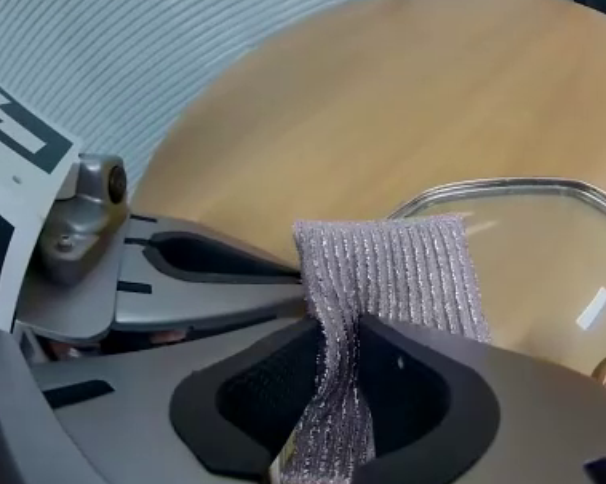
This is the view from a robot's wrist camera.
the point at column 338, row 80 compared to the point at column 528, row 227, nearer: the point at column 528, row 227
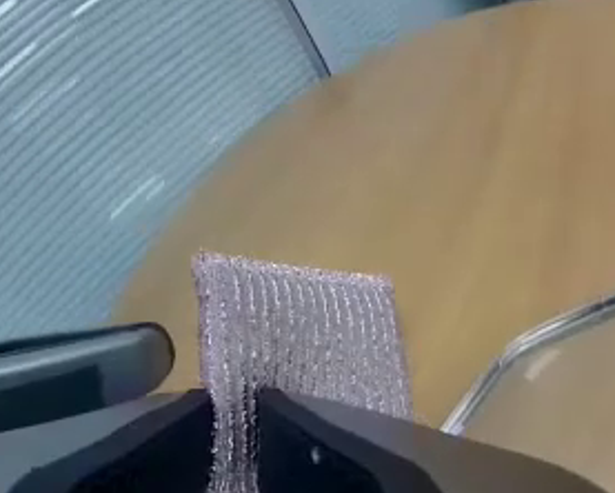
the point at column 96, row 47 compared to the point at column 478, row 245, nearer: the point at column 478, row 245
